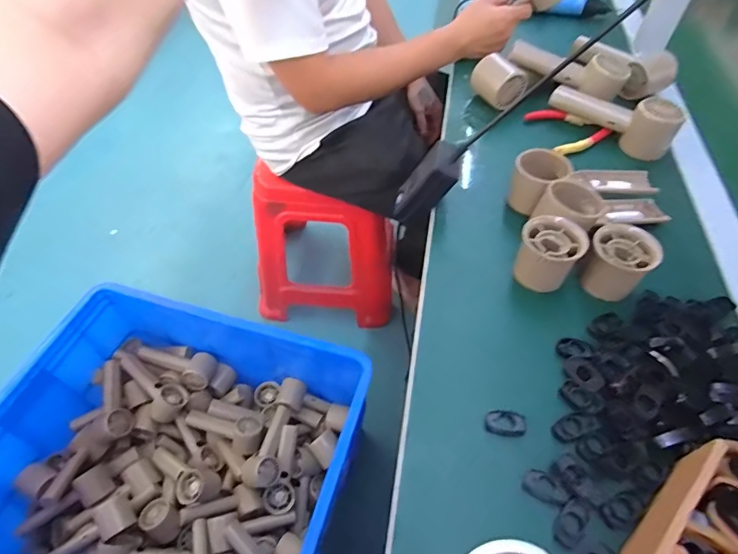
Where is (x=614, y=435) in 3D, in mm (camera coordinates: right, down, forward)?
(189, 121, 343)

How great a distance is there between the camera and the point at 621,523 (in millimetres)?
308

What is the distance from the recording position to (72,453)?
822 millimetres

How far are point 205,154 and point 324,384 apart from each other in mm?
1063

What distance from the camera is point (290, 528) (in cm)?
83.8

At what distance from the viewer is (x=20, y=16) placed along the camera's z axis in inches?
7.63

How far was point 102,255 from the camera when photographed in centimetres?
136.7

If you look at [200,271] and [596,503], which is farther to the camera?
[200,271]

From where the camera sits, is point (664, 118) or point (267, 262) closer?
point (664, 118)

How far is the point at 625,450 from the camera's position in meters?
0.332

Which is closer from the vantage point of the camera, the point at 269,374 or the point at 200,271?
the point at 269,374

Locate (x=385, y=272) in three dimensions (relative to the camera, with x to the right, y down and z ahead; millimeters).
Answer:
(40, -11, 1045)

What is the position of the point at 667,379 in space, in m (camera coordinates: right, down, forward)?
(0.245, 0.084, 0.366)

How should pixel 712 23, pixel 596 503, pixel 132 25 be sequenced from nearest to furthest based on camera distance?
pixel 132 25, pixel 596 503, pixel 712 23

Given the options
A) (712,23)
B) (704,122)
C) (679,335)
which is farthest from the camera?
(712,23)

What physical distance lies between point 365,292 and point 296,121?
0.460m

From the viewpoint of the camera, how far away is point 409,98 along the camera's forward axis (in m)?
0.966

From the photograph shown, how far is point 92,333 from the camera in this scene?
34.03 inches

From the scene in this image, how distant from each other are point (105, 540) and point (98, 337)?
35.7 cm

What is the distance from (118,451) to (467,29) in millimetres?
976

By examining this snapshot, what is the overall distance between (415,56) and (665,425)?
58.7cm

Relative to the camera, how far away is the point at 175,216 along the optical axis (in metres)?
1.489

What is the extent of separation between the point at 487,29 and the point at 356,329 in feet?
2.573
